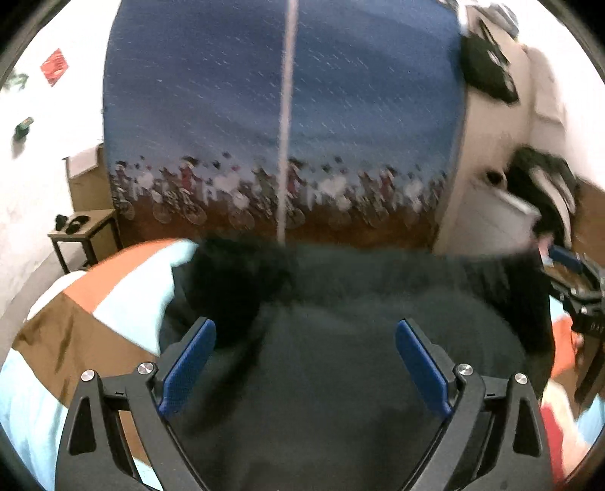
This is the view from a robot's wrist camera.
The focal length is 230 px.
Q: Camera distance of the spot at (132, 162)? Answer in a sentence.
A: In this image, the depth of the spot at (132, 162) is roughly 26.6in.
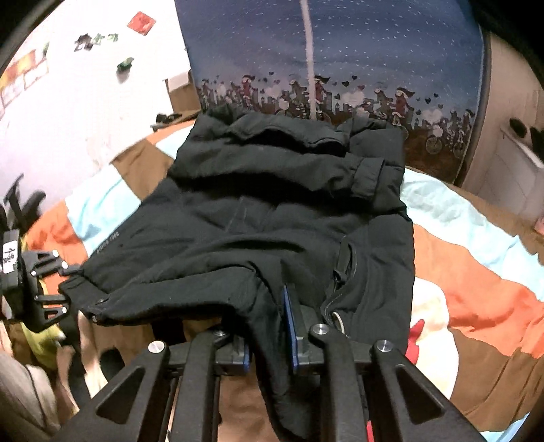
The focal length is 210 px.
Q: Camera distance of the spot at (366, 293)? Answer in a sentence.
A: In this image, the depth of the spot at (366, 293) is roughly 8.7in.
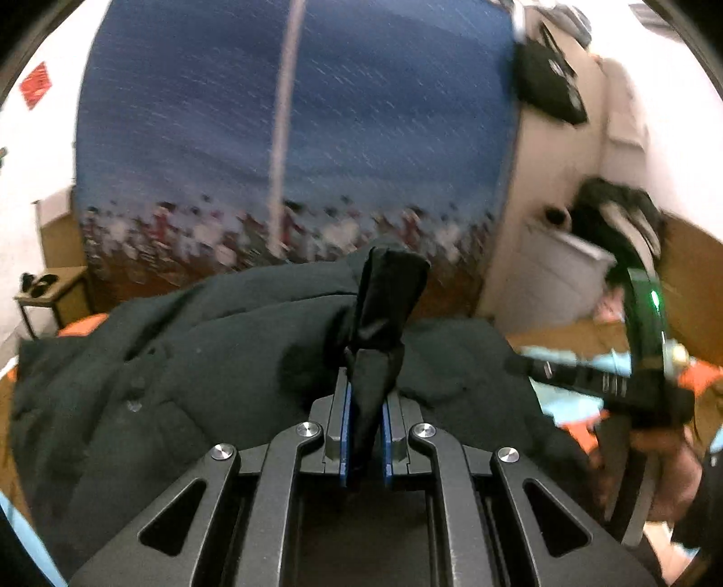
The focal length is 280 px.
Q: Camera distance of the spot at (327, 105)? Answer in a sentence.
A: In this image, the depth of the spot at (327, 105) is roughly 22.7in.
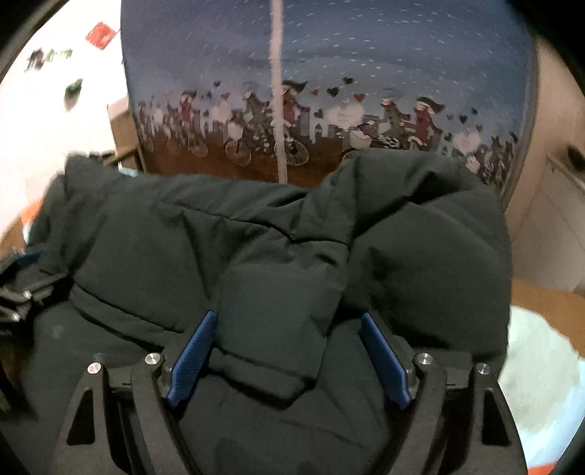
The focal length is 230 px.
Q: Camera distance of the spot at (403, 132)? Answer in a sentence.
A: In this image, the depth of the spot at (403, 132) is roughly 18.6in.
